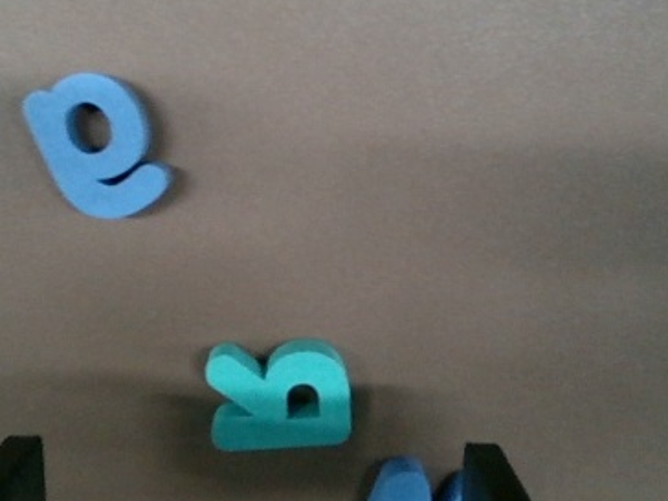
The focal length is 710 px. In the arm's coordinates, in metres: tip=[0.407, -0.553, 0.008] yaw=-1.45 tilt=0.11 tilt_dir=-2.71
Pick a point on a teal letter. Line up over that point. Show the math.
Teal letter: pixel (279, 393)
Where the gripper would land: (256, 446)
Offset right in the picture: about 0.006 m
Offset up in the picture: about 0.018 m
Picture right, in the arm's axes = (cos(yaw), sin(yaw)) = (cos(-1.45), sin(-1.45)) = (0.121, -0.993)
Picture up, in the arm's axes = (-sin(yaw), cos(yaw)) = (0.993, 0.121)
Move = offset right * picture right + offset up * picture up = 0.006 * (0.121, -0.993) + 0.018 * (0.993, 0.121) = (0.019, -0.004) m
Goal = tip + move = (0.407, -0.553) + (0.019, -0.004) = (0.426, -0.557) m
Length of the move = sqrt(0.019^2 + (-0.004)^2) = 0.019 m
Lined up before the move (within 0.02 m)? 0.019 < 0.02, so yes
